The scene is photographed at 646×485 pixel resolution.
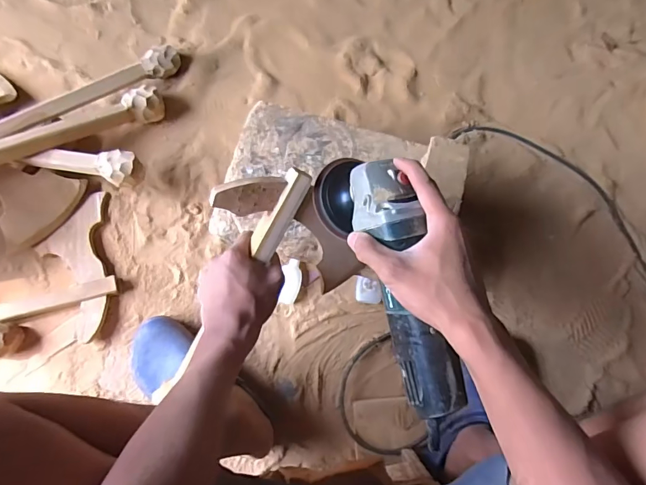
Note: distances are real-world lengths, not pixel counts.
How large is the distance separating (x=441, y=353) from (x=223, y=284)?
0.777ft

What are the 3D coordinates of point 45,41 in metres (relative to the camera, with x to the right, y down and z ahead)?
(-0.490, -0.355, 0.743)

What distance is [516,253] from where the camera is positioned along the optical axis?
756 millimetres

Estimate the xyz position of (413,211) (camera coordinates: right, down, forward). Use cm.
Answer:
(8.4, -2.9, 38.9)

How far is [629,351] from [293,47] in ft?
2.694

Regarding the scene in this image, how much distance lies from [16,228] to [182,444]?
1.745 feet

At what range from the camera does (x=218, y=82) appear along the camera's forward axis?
769mm

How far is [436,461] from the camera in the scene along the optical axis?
0.636 metres

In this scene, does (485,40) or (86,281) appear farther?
(485,40)

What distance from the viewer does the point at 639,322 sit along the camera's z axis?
759 millimetres

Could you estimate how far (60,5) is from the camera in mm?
752

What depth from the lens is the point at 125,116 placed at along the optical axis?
699mm

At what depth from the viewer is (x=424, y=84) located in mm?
804

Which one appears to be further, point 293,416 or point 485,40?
point 485,40

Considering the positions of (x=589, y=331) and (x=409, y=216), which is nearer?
(x=409, y=216)

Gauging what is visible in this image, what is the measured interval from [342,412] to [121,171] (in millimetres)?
507

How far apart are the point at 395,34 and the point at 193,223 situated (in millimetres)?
528

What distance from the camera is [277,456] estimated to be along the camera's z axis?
2.191 ft

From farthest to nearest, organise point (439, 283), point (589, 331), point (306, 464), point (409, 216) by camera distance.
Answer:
point (589, 331)
point (306, 464)
point (409, 216)
point (439, 283)

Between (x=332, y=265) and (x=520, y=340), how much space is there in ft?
1.409

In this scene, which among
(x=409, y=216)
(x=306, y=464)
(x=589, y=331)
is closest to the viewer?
(x=409, y=216)

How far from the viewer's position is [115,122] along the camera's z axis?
0.704 m

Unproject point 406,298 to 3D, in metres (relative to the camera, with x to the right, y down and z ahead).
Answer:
(0.071, 0.047, 0.358)
